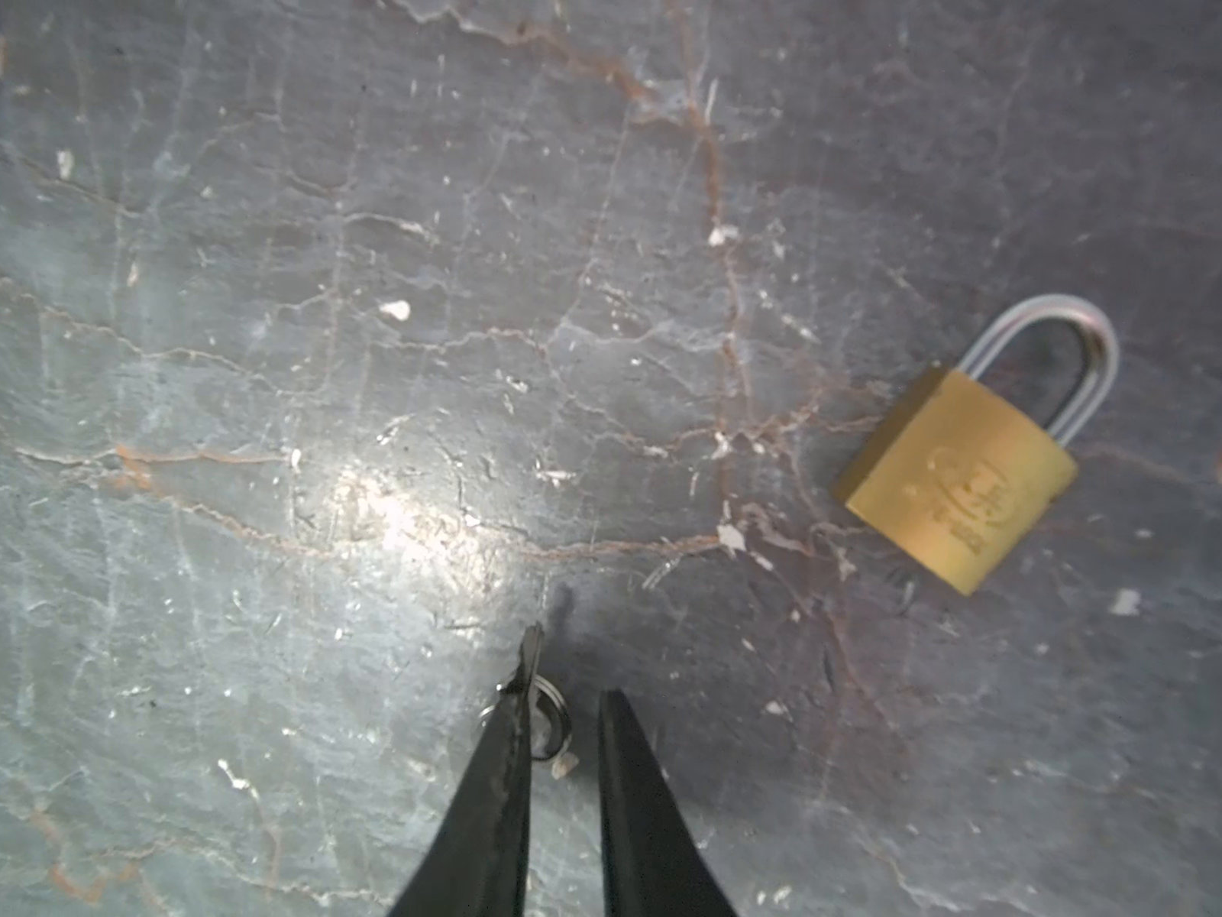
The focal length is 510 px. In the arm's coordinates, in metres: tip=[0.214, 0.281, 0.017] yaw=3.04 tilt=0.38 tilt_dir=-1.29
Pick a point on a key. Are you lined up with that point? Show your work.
Key: at (554, 727)
Spot straight below the gripper: (565, 708)
Error right in the image ≈ -0.003 m
Error up in the image ≈ -0.004 m
Image right, in the arm's axes = (cos(yaw), sin(yaw)) = (cos(3.04), sin(3.04)) = (-0.995, 0.101)
Image up, in the arm's axes = (-sin(yaw), cos(yaw)) = (-0.101, -0.995)
Move = error right × image right + error up × image up = -0.003 × (-0.995, 0.101) + (-0.004) × (-0.101, -0.995) = (0.003, 0.004) m
Goal = tip + move = (0.214, 0.281) + (0.003, 0.004) = (0.217, 0.285) m
Length of the move = √(0.003² + 0.004²) = 0.005 m
Lined up (within 0.02 m)? 0.005 < 0.02, so yes
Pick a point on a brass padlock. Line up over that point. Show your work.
Brass padlock: at (957, 476)
Spot straight below the gripper: (565, 708)
Error right in the image ≈ 0.060 m
Error up in the image ≈ 0.046 m
Image right, in the arm's axes = (cos(yaw), sin(yaw)) = (cos(3.04), sin(3.04)) = (-0.995, 0.101)
Image up, in the arm's axes = (-sin(yaw), cos(yaw)) = (-0.101, -0.995)
Move = error right × image right + error up × image up = 0.060 × (-0.995, 0.101) + 0.046 × (-0.101, -0.995) = (-0.064, -0.040) m
Goal = tip + move = (0.214, 0.281) + (-0.064, -0.040) = (0.150, 0.241) m
Length of the move = √((-0.064)² + (-0.040)²) = 0.075 m
Lined up before the move (within 0.02 m)? 0.075 ≥ 0.02, so no
